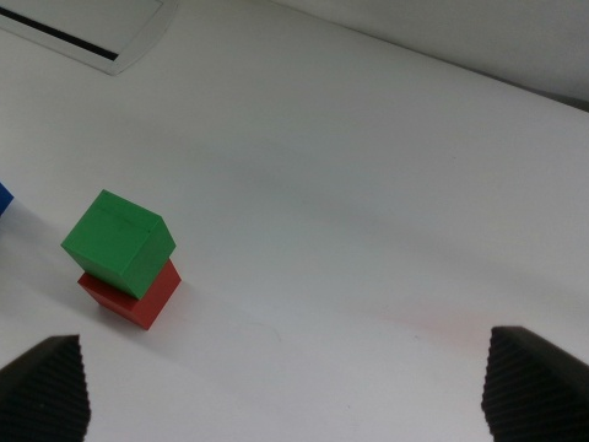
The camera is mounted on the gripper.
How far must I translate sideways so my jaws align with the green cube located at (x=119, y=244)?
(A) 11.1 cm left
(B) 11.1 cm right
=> A
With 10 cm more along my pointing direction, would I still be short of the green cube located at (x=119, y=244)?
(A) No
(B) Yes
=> B
